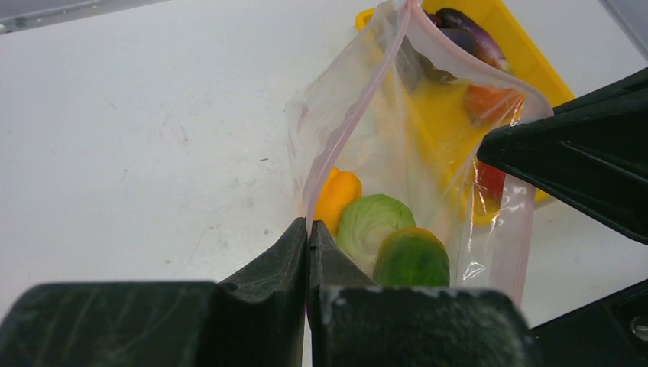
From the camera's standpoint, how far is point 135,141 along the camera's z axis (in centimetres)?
49.6

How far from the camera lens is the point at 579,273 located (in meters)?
0.463

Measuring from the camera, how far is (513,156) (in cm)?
16.2

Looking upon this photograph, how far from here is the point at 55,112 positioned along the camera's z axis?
19.83 inches

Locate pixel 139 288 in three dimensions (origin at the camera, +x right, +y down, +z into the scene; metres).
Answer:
(-0.018, 0.010, 0.033)

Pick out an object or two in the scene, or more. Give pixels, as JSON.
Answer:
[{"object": "green round fruit", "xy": [413, 256]}, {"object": "pink zipper strip", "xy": [348, 115]}]

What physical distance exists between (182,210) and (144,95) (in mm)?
204

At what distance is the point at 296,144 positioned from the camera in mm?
499

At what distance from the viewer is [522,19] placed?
611mm

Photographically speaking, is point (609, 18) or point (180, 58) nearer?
point (180, 58)

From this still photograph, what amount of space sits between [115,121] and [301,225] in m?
0.498

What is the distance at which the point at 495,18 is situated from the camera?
548 mm

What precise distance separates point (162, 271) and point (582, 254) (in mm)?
591

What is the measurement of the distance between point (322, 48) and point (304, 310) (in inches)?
23.06

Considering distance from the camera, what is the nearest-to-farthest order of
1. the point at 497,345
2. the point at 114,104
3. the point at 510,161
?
1. the point at 497,345
2. the point at 510,161
3. the point at 114,104

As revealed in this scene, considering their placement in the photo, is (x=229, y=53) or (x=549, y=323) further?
(x=229, y=53)

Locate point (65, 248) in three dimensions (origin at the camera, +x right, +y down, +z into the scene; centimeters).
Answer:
(-34.7, 8.3, 44.1)

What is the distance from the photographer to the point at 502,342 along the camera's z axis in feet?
0.096
